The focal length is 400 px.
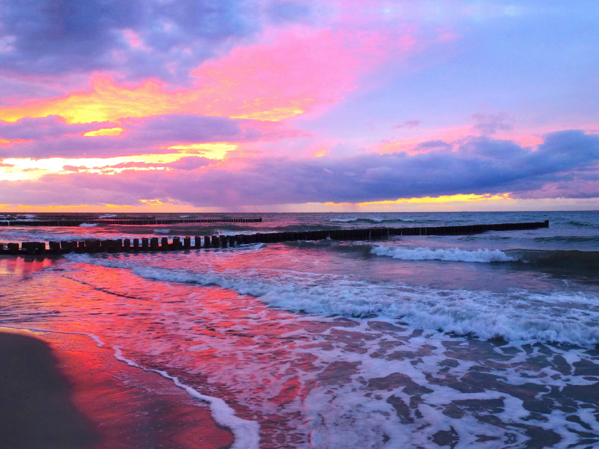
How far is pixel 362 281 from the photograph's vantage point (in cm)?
969

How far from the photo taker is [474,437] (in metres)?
3.05

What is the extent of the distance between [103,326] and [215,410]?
3.43 m

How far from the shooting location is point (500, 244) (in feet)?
73.9

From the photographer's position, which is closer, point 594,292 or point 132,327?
point 132,327

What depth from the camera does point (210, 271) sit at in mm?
11869

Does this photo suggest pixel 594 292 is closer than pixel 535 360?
No

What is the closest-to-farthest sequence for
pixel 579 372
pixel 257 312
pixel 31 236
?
pixel 579 372, pixel 257 312, pixel 31 236

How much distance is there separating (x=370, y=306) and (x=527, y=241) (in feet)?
71.0

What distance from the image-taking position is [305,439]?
9.74 ft

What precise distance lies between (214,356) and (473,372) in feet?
9.59

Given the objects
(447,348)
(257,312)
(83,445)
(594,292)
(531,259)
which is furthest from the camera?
(531,259)

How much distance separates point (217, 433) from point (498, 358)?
11.4 ft

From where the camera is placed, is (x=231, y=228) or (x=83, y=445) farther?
(x=231, y=228)

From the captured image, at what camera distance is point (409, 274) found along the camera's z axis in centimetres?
1103

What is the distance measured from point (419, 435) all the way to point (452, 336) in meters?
2.91

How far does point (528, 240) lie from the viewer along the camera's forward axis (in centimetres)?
2541

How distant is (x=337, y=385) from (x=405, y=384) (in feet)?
2.29

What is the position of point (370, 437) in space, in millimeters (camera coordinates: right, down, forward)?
(535, 1601, 3023)

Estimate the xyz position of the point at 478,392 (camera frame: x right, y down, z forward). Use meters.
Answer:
(1.71, 1.61, 3.82)

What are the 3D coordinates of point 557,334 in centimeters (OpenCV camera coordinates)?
(357, 153, 552)

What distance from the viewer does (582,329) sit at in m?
5.53

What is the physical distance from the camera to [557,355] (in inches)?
191
